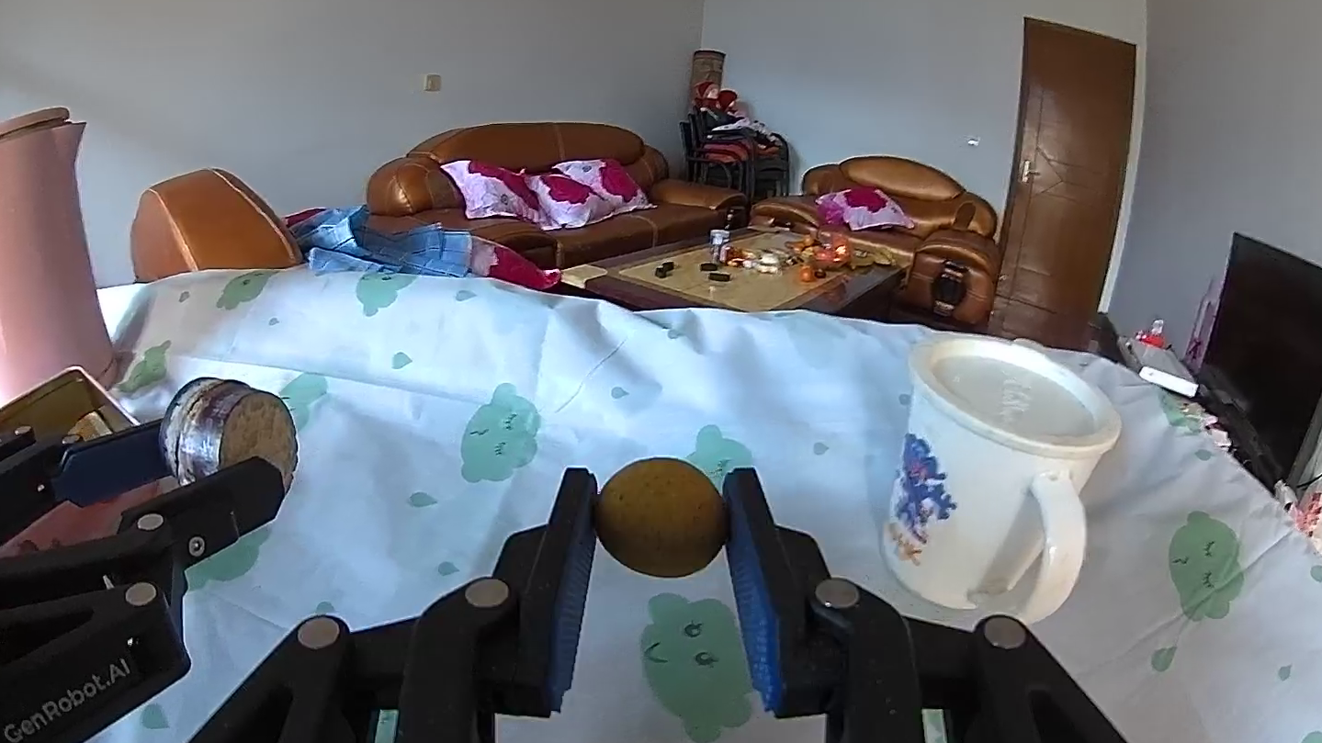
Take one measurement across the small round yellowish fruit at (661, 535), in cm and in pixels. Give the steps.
Real span ≈ 2.5 cm
Opposite edges: (661, 457), (661, 578)
Span in pixels = 578 − 457 = 121 px
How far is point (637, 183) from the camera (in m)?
3.409
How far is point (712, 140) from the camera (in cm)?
389.7
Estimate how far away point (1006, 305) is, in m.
3.347
